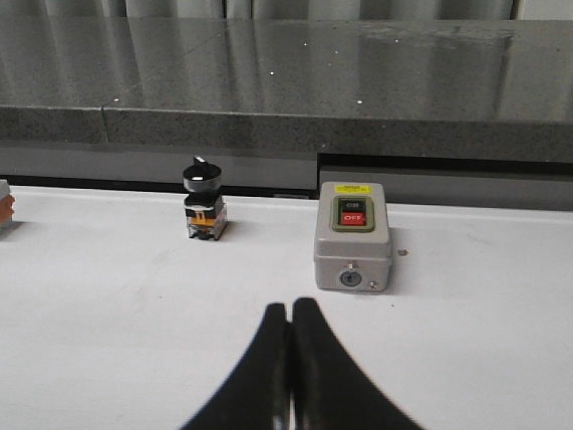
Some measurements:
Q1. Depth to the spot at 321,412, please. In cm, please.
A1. 7.1 centimeters

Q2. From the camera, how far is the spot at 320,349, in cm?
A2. 8.9 centimeters

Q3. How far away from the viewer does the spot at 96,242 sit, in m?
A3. 0.473 meters

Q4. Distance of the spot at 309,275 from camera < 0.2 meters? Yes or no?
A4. no

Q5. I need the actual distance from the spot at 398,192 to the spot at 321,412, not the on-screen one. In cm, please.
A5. 47.2 centimeters

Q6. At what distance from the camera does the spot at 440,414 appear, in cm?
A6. 30.0 centimeters

